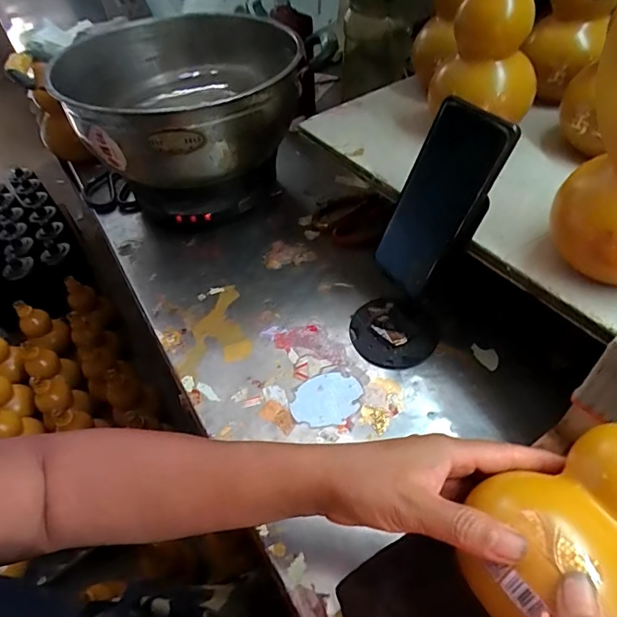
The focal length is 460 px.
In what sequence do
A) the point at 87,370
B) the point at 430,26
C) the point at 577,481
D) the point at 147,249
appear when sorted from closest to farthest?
the point at 577,481 → the point at 430,26 → the point at 147,249 → the point at 87,370

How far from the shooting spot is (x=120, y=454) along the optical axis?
32.2cm

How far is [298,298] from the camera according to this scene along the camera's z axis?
0.542 m

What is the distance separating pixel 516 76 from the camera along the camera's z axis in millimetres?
450

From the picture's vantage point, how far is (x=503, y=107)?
45.8cm

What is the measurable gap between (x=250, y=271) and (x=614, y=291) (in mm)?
387

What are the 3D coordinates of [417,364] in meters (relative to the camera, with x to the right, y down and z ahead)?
(0.110, 0.056, 0.467)

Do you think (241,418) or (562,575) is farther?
(241,418)

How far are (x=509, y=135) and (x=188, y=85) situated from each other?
402 mm

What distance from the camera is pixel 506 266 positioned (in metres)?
0.374

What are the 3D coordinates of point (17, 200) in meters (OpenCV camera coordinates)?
(-0.817, -0.303, 1.295)

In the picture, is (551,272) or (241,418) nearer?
(551,272)

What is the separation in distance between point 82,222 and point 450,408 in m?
1.522

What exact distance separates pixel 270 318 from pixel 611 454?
0.350 m

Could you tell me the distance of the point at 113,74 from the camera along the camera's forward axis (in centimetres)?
66.2

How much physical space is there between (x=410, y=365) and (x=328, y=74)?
24.52 inches

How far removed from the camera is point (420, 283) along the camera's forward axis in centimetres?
42.3

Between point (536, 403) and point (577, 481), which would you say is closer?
point (577, 481)

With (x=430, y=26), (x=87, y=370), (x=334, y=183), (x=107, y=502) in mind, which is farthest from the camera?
(x=87, y=370)

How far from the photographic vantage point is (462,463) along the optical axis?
0.279 metres

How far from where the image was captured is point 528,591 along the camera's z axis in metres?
0.224

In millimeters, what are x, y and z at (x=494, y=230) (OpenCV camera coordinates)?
(160, -68, 399)

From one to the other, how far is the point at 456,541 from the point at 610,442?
0.352 feet
